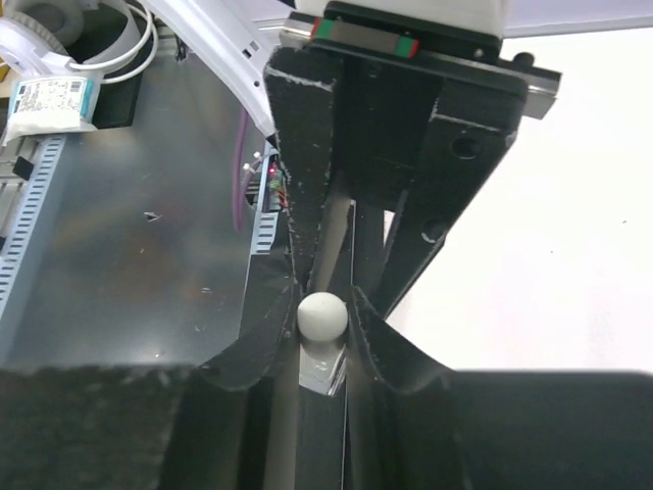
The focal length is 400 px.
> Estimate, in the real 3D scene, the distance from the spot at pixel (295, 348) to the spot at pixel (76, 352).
51.6 cm
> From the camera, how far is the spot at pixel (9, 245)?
56.7 cm
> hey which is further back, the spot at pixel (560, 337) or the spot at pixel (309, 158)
The spot at pixel (560, 337)
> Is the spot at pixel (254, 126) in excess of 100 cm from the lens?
No
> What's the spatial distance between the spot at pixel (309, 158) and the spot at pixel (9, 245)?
62.9 cm
